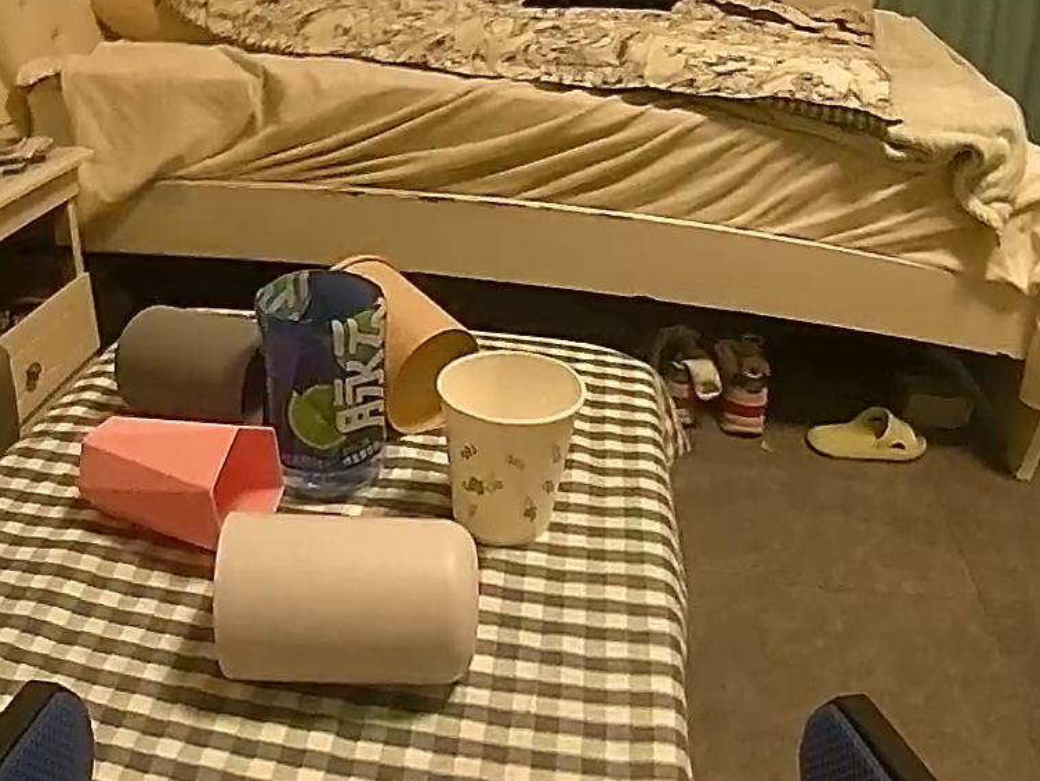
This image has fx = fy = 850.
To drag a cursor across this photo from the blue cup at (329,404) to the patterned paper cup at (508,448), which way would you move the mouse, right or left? right
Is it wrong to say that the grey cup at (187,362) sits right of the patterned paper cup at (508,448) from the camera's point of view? yes
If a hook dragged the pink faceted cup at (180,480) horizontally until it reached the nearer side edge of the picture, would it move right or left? left
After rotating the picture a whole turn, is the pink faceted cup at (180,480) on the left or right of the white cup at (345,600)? left
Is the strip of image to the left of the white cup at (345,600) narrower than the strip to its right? yes
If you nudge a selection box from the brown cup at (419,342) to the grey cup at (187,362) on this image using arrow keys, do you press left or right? left
